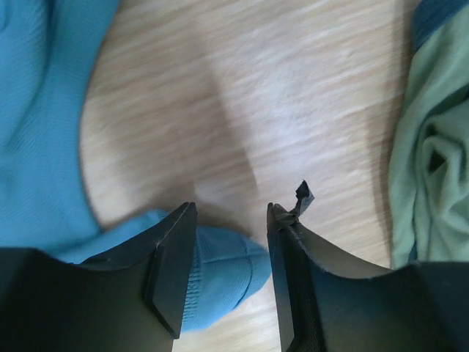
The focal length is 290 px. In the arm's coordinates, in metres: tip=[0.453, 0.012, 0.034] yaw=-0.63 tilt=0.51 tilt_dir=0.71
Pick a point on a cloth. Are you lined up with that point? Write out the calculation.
Cloth: at (51, 38)
Going straight down, the gripper lands at: (226, 195)
Offset right in the image ≈ -0.075 m
Offset up in the image ≈ 0.080 m
Image right, in the arm's axes = (cos(yaw), sin(yaw)) = (cos(-0.63), sin(-0.63)) = (0.808, -0.589)
Image up, in the arm's axes = (-sin(yaw), cos(yaw)) = (0.589, 0.808)
Move = offset right × image right + offset up × image up = -0.075 × (0.808, -0.589) + 0.080 × (0.589, 0.808) = (-0.013, 0.109) m
New position = tip + move = (0.453, 0.012) + (-0.013, 0.109) = (0.440, 0.121) m
Length of the move = √((-0.013)² + 0.109²) = 0.110 m
Lined up (within 0.02 m)? 0.110 ≥ 0.02, so no
